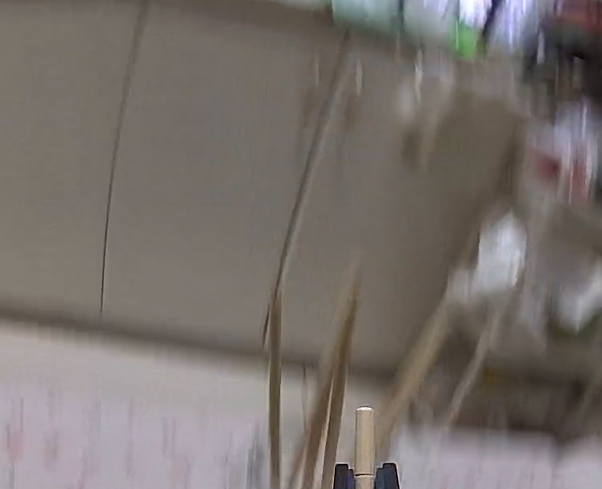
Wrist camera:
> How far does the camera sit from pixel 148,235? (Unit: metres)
0.996
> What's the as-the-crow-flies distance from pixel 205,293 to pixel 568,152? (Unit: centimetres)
76.8
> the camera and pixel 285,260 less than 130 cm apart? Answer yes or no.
Yes
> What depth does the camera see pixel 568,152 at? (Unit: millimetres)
729
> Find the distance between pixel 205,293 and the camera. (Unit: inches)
41.8
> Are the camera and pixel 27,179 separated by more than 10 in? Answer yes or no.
Yes
